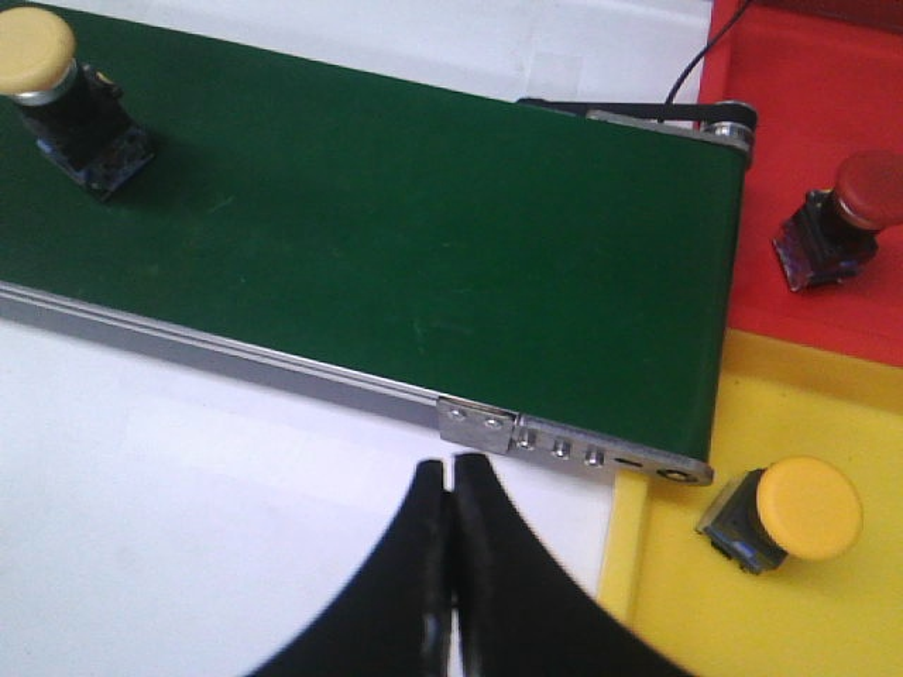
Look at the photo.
Lining my fingers up with the yellow tray at column 823, row 619 takes a sideways move of 16.5cm right.
Measured in the wrist cam image, the red tray at column 823, row 78's vertical distance from the end effector's aim line is 6.0cm up.
In the tool frame, the yellow tray at column 823, row 619's up/down displacement from the approach line is 16.4cm down.
